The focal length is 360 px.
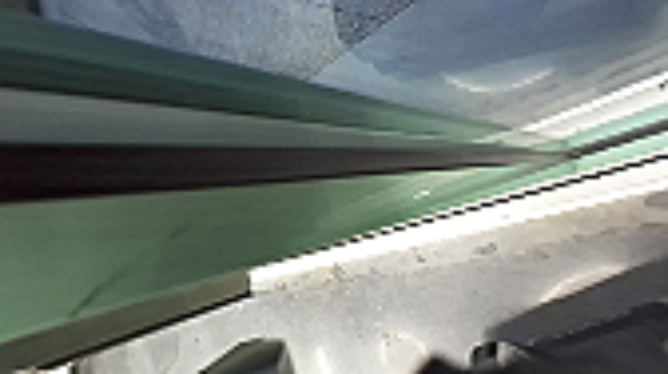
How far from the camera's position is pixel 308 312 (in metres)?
1.339

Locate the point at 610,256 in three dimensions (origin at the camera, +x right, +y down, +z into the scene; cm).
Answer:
(59.7, 15.0, 77.2)

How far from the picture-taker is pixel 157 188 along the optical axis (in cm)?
12.0

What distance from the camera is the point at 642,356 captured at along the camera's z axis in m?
0.599

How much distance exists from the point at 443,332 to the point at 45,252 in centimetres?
106.7

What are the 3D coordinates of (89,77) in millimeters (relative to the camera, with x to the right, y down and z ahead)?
(-77, -35, 114)

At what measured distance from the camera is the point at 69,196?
0.346 feet

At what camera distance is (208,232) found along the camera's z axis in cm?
16.4

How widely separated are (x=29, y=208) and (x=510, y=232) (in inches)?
37.43

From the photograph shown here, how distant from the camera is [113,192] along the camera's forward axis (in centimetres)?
11.3

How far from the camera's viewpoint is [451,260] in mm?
984

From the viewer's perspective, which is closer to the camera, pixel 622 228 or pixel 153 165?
pixel 153 165

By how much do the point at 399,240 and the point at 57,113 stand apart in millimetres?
1022

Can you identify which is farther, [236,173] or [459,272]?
[459,272]

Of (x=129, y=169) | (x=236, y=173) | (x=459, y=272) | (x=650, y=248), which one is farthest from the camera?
(x=459, y=272)

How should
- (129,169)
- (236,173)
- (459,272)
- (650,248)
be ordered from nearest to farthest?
1. (129,169)
2. (236,173)
3. (650,248)
4. (459,272)

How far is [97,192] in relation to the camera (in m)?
0.109

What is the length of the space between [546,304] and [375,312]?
1.614 feet

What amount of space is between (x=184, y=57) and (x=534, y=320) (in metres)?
0.994

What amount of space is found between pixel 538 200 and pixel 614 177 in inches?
5.91

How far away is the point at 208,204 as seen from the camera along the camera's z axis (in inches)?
5.88

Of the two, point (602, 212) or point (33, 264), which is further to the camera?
point (602, 212)

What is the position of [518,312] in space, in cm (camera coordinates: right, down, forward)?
(46.4, 31.3, 89.5)
